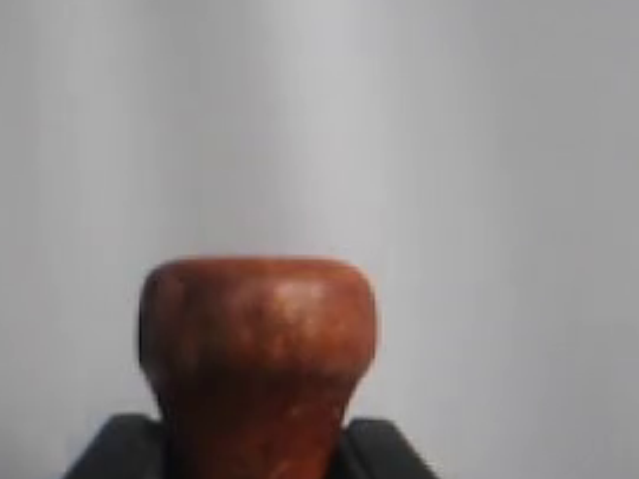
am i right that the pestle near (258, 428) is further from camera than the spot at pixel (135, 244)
no
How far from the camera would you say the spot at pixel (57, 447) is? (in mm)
728 mm
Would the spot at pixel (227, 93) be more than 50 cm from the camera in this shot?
yes
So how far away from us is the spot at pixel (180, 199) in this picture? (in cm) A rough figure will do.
64 cm
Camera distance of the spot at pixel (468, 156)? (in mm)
548 mm
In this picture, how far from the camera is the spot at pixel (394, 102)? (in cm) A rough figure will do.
56 cm
